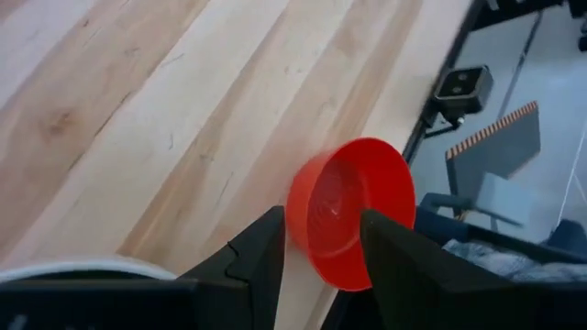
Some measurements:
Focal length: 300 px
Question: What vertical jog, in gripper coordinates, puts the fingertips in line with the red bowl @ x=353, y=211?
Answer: The gripper should go 3.2 inches down.

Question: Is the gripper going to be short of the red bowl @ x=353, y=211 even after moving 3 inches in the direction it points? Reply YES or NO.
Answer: YES

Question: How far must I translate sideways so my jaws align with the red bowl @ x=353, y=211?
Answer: I'd say 1.7 inches to the right.

